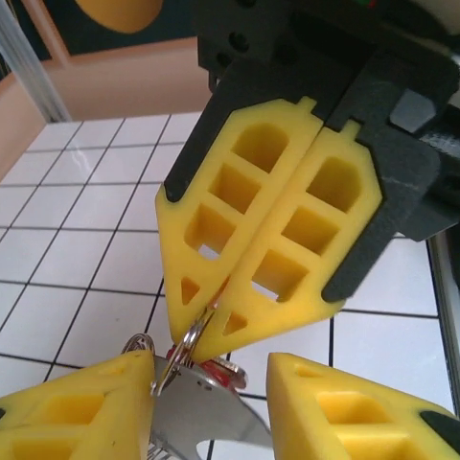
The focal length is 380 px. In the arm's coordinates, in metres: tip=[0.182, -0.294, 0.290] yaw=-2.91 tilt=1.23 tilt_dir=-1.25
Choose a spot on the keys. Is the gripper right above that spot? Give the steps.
Keys: at (202, 412)
Spot straight below the gripper: (209, 370)
Error right in the image ≈ -0.005 m
Error up in the image ≈ -0.006 m
Image right, in the arm's axes = (cos(yaw), sin(yaw)) = (cos(-2.91), sin(-2.91)) = (-0.973, -0.230)
Image up, in the arm's axes = (-sin(yaw), cos(yaw)) = (0.230, -0.973)
Move = error right × image right + error up × image up = -0.005 × (-0.973, -0.230) + (-0.006) × (0.230, -0.973) = (0.003, 0.007) m
Goal = tip + move = (0.182, -0.294) + (0.003, 0.007) = (0.185, -0.287) m
Distance to move = √(0.003² + 0.007²) = 0.008 m
Lined up (within 0.02 m)? 0.008 < 0.02, so yes
